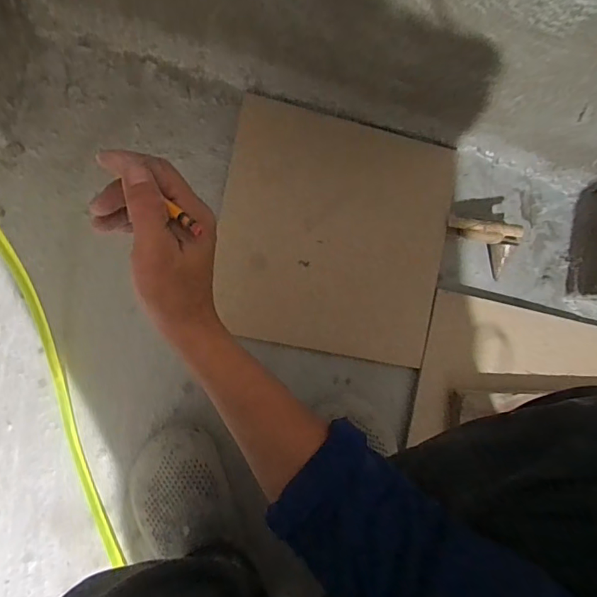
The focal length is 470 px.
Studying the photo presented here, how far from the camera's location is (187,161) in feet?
1.825

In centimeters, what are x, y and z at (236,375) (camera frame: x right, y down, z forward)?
(-4.3, 5.3, 32.3)

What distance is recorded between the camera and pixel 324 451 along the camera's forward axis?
1.080ft

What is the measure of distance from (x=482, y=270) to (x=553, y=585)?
17.36 inches

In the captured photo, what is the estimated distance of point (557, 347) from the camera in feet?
2.096

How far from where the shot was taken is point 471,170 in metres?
0.629

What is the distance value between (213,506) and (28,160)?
438 millimetres

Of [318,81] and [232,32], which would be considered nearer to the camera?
[232,32]

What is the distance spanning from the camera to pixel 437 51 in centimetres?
44.0

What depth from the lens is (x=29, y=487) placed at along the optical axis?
20.84 inches

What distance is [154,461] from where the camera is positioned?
20.40 inches

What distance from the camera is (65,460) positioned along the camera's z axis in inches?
21.04

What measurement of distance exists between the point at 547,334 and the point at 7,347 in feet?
2.227

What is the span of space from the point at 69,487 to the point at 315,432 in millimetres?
370

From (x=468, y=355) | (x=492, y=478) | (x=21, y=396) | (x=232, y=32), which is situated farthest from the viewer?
(x=468, y=355)

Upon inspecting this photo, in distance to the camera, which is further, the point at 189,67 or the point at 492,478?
the point at 189,67

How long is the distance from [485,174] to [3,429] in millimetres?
673

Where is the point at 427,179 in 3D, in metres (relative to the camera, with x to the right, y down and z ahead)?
(0.168, -0.155, 0.607)

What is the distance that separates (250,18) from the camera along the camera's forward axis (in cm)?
45.2

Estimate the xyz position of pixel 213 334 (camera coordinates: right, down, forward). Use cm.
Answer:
(-5.9, 2.5, 32.0)

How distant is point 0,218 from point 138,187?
33.1cm

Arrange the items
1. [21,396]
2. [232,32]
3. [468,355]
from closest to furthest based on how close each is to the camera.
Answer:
[232,32], [21,396], [468,355]

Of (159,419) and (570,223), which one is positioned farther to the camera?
(570,223)
